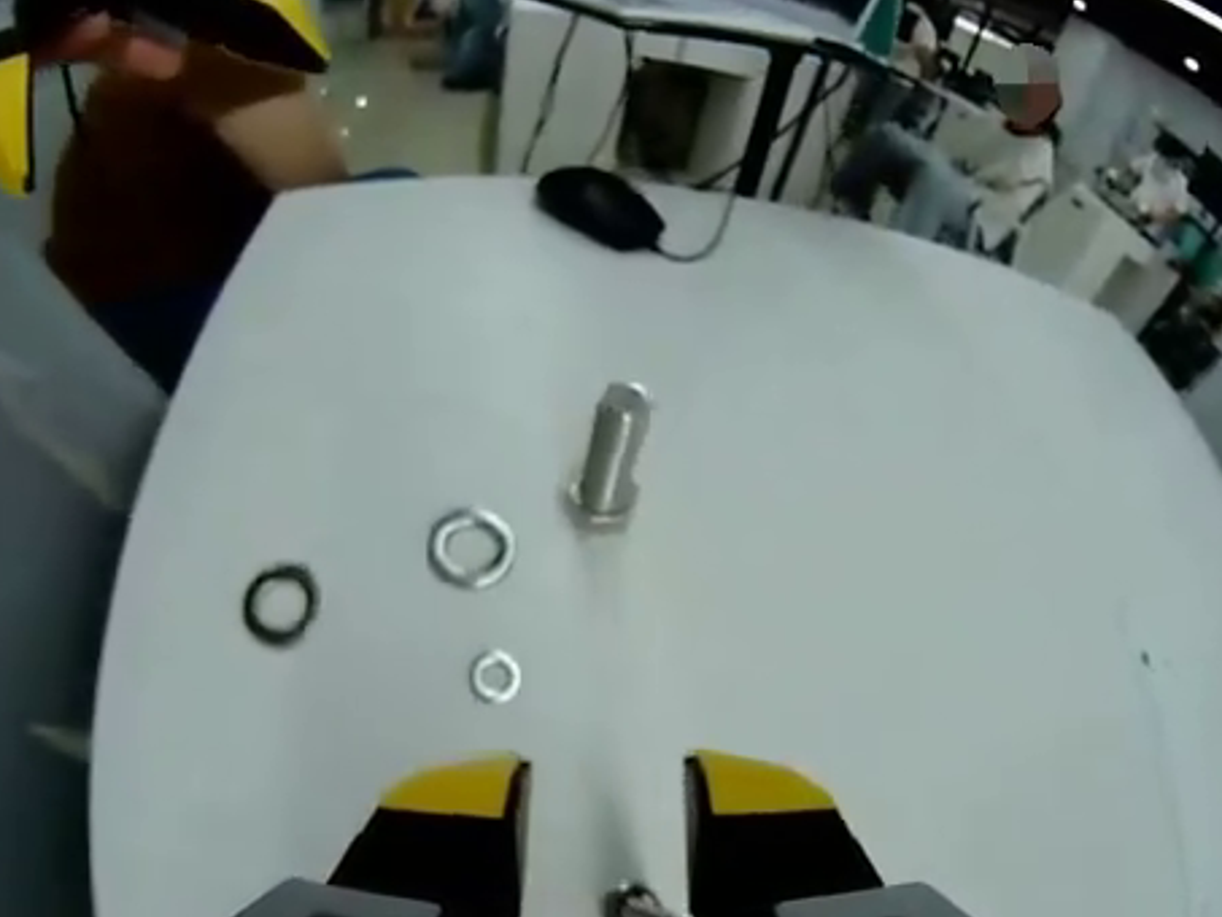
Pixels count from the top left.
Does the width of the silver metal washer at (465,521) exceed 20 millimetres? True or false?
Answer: True.
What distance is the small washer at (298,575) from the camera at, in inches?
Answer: Roughly 8.3 inches.
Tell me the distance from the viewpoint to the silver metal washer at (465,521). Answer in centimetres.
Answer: Roughly 23.7 centimetres.
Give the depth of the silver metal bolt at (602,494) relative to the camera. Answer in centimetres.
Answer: Roughly 23.0 centimetres.
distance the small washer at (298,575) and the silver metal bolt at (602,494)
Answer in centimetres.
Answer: Roughly 12.9 centimetres.
